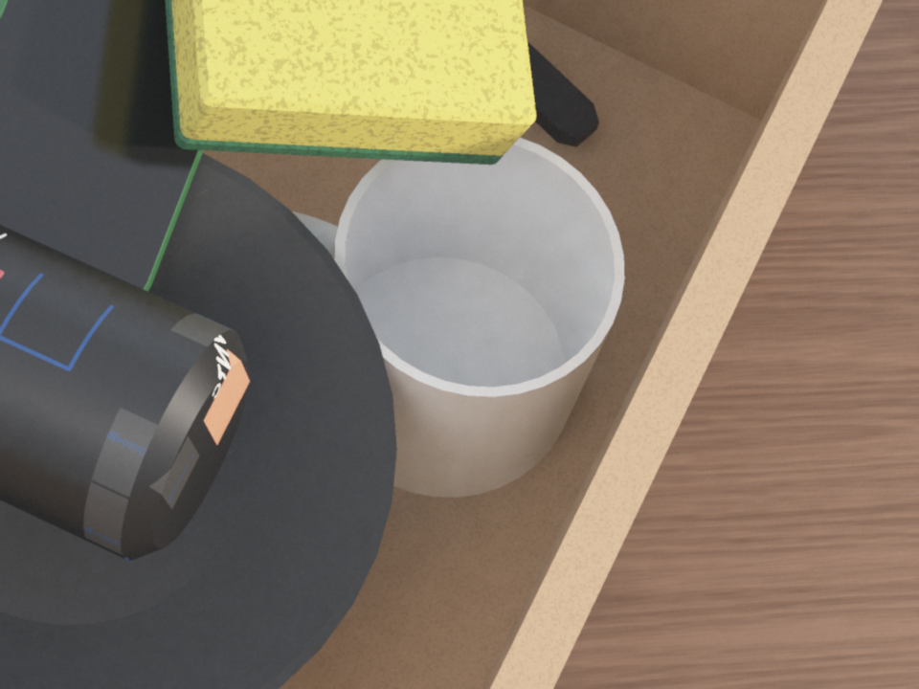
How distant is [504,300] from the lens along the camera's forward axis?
804 millimetres

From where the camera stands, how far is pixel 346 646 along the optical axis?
0.76 m

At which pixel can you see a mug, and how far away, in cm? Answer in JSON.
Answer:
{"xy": [480, 306], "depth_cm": 80.2}

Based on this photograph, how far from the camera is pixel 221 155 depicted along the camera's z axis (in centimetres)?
81.6

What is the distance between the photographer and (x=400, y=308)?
79.8cm

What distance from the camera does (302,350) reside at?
0.70m

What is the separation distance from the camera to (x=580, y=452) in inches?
31.12

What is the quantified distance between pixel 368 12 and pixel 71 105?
8.8 cm

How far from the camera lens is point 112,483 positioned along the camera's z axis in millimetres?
590

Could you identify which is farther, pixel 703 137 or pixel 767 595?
pixel 703 137

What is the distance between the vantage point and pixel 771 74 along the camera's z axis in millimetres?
820

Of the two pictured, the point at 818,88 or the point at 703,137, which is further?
the point at 703,137

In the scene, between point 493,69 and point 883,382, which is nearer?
point 493,69

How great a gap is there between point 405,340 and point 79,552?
15.9cm

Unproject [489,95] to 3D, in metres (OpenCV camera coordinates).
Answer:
(0.009, -0.070, 0.674)

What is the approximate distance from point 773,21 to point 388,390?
0.20 metres

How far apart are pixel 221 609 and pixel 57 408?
11.1 cm

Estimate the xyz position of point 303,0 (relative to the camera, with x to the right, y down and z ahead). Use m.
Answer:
(-0.043, -0.096, 0.663)
